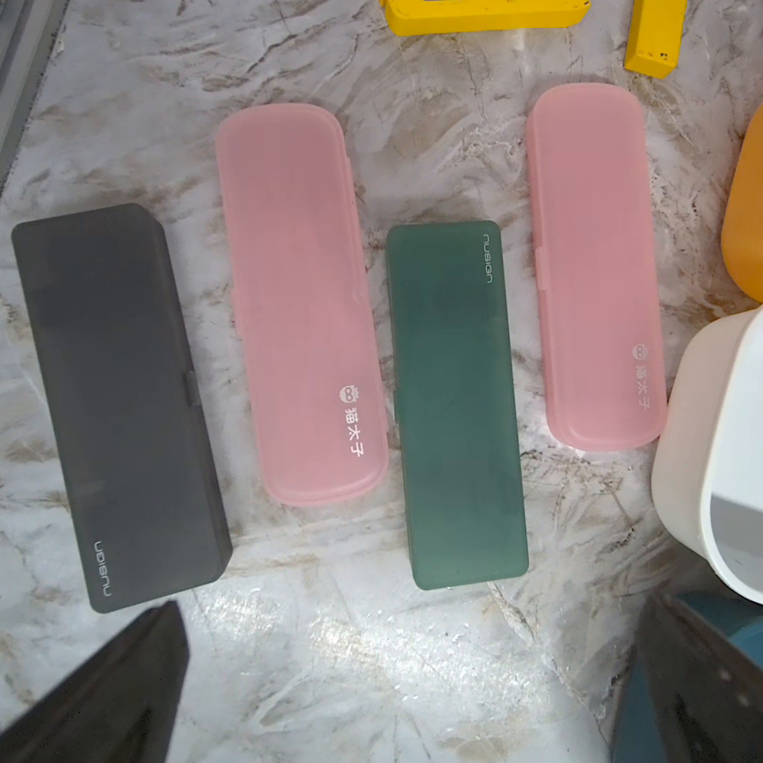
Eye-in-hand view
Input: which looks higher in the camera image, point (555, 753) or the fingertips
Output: The fingertips.
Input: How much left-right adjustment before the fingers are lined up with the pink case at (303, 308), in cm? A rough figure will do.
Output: 6 centimetres to the left.
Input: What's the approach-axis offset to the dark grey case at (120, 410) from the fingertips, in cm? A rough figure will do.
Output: Roughly 15 centimetres.
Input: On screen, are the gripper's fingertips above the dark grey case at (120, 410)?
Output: No.
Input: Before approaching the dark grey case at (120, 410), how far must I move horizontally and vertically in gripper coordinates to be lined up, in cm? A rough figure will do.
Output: 15 centimetres to the left and 5 centimetres down.
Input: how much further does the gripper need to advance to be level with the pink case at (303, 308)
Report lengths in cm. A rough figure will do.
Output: Roughly 19 centimetres.
